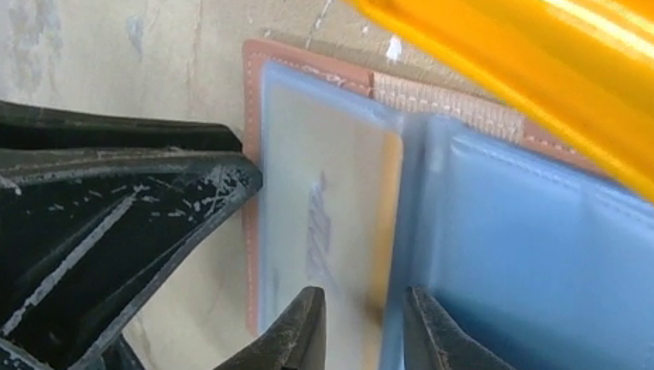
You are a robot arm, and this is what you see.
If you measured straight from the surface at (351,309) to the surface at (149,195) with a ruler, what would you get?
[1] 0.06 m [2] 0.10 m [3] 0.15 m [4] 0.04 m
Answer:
[1] 0.06 m
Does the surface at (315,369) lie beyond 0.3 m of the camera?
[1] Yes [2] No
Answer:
[2] No
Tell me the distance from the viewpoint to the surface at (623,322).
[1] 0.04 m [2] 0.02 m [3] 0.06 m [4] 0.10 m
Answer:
[4] 0.10 m
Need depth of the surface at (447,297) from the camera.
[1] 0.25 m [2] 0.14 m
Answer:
[2] 0.14 m
